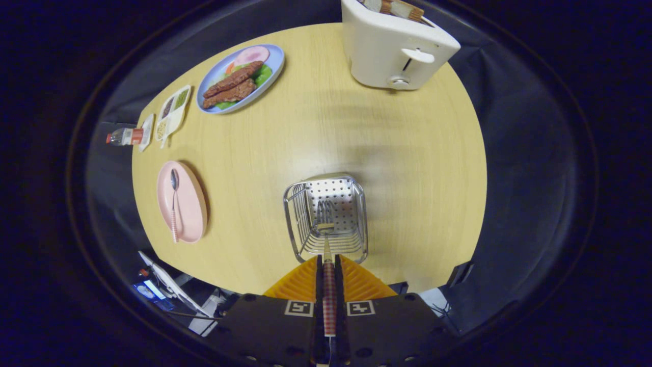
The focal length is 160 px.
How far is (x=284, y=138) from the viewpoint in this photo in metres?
0.239

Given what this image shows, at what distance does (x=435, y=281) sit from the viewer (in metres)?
0.256

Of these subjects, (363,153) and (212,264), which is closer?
(363,153)

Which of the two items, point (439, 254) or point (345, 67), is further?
point (439, 254)

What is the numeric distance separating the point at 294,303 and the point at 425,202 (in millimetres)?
249

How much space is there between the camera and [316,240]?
24.2 centimetres

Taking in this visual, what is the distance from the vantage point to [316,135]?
0.235 metres

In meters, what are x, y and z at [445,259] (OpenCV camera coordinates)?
(0.243, 0.172, 0.247)

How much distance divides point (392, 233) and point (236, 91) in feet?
1.262

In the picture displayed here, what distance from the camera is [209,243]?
0.273m

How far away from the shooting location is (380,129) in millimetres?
227

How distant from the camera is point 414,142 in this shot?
0.225m

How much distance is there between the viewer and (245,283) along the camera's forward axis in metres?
0.281

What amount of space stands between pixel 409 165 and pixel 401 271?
223 mm

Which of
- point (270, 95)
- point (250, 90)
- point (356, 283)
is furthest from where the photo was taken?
point (270, 95)

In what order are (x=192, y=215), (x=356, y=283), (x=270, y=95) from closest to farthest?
(x=356, y=283)
(x=270, y=95)
(x=192, y=215)

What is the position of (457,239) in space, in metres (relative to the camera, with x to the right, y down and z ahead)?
(0.258, 0.120, 0.241)

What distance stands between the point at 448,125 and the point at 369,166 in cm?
18.3

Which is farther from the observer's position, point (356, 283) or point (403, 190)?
point (403, 190)

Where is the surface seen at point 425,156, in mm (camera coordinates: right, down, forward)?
(151, -57, 227)

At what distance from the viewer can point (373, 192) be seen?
23.8cm

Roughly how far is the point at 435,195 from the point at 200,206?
419mm

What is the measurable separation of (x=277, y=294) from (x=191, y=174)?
303mm
